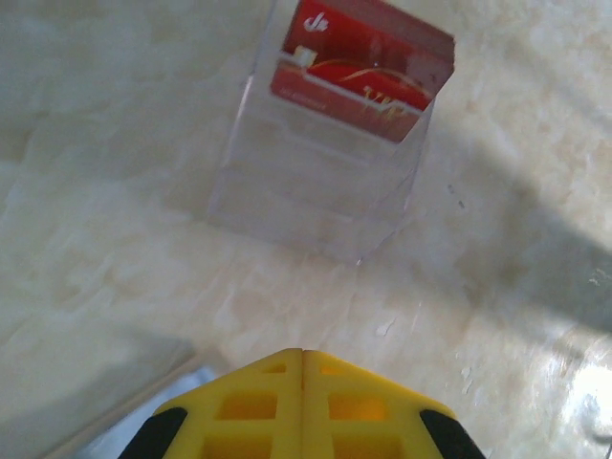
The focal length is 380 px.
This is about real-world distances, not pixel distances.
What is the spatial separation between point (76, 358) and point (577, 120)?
43.2cm

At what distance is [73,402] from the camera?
18.8 cm

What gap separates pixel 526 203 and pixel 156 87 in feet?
0.950

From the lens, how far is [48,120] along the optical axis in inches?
8.01

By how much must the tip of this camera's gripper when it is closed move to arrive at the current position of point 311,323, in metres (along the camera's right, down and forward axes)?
(0.006, 0.022, 0.139)

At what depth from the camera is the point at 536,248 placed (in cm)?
30.1

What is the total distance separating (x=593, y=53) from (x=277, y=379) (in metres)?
0.456

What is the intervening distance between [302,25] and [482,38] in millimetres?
215

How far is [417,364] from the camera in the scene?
0.251 metres

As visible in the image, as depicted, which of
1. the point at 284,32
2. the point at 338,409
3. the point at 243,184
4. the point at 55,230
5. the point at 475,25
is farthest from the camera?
the point at 475,25

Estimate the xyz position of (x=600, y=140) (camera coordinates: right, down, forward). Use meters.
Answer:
(0.279, -0.086, 0.346)

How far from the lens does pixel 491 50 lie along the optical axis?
31.9 cm

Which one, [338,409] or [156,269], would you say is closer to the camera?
[338,409]

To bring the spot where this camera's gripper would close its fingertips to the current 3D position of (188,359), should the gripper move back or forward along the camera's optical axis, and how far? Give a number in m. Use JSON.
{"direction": "forward", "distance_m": 0.114}

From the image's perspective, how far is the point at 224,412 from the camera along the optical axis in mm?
69

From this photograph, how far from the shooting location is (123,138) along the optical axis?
214mm

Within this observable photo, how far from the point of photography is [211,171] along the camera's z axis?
0.228 metres

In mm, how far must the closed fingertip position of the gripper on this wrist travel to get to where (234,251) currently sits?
139

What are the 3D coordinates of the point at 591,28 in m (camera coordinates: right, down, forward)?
(0.287, -0.201, 0.367)

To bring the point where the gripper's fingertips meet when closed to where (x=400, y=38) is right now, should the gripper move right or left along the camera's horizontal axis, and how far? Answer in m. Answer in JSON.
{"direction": "right", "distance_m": 0.049}

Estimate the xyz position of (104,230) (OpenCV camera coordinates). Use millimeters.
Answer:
(-106, -1, 204)

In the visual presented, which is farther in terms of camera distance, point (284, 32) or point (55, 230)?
point (284, 32)

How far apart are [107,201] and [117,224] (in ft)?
0.045

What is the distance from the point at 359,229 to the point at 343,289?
0.042 metres

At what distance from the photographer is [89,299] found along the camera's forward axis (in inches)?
7.75

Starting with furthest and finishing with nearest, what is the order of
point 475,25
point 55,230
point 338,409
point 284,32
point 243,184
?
point 475,25
point 284,32
point 243,184
point 55,230
point 338,409

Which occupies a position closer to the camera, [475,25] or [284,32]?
[284,32]
